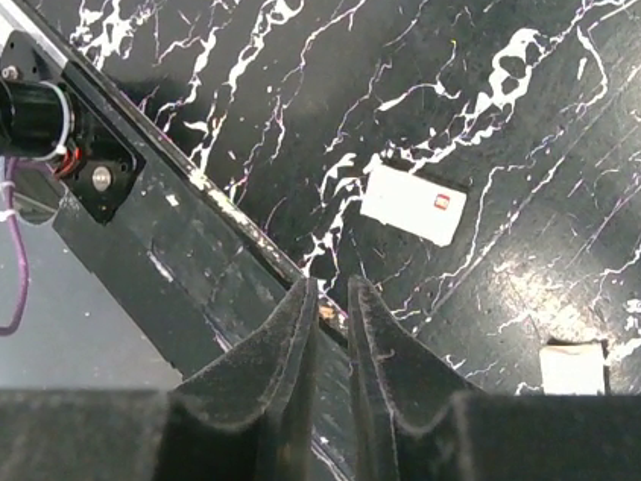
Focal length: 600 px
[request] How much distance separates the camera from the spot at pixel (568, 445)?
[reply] 3.2 centimeters
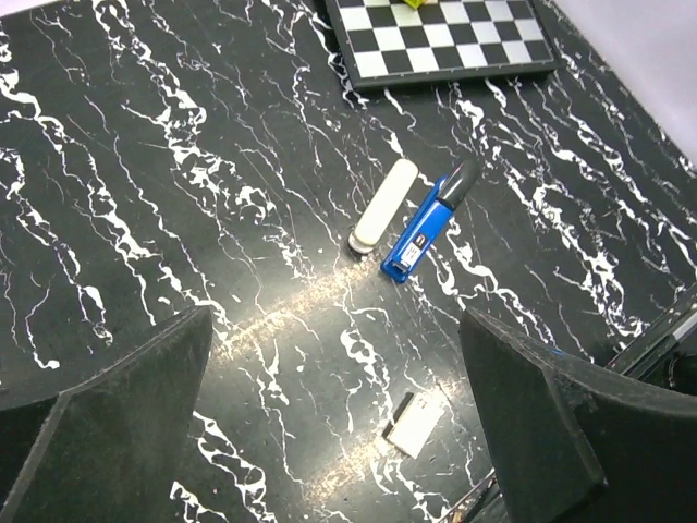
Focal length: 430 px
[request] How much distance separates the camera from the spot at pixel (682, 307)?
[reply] 53.7 centimeters
